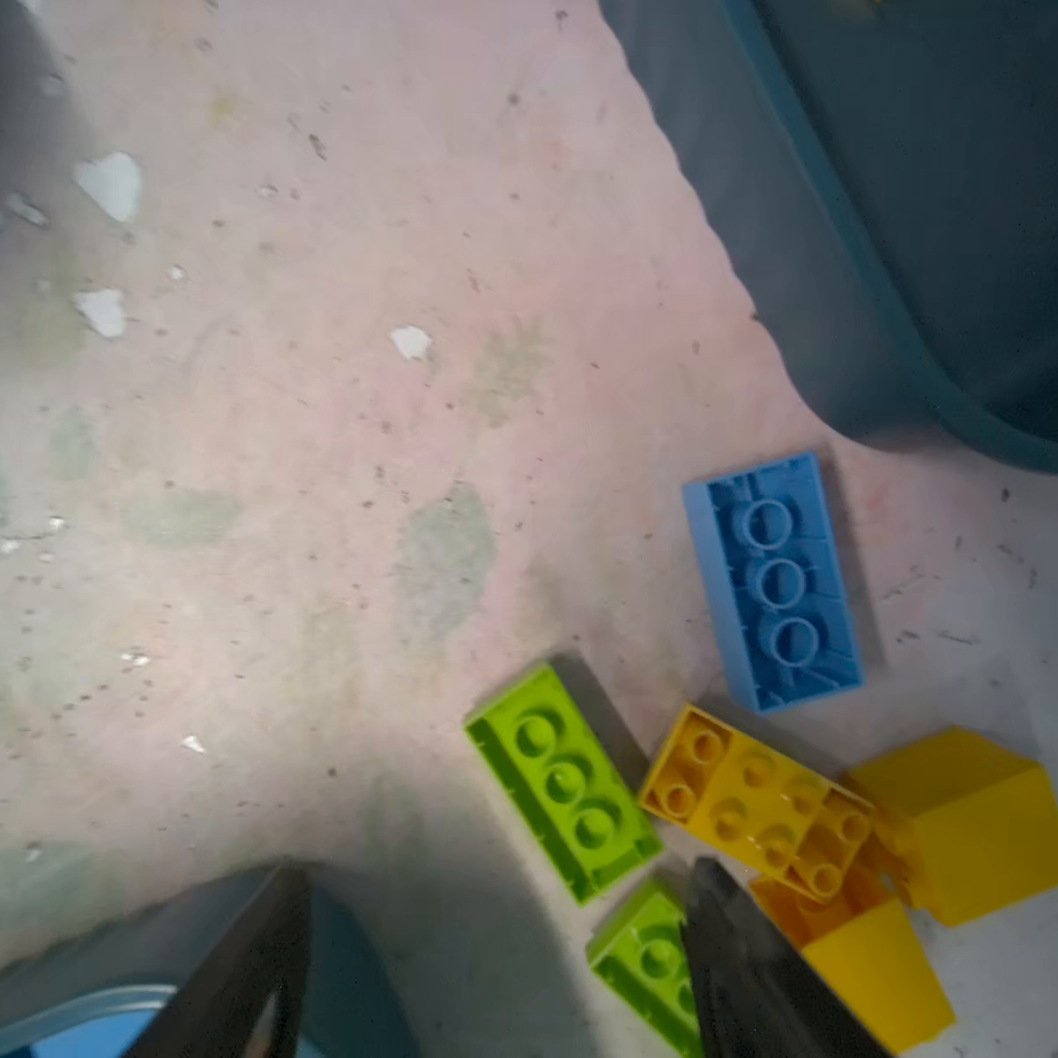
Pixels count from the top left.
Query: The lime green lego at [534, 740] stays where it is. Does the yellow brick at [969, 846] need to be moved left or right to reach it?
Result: left
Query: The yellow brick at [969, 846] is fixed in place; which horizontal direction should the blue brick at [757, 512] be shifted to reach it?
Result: right
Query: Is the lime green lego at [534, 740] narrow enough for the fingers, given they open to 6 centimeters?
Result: yep
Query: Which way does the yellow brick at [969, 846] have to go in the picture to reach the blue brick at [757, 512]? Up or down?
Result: up
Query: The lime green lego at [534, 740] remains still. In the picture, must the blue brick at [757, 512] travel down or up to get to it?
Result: down
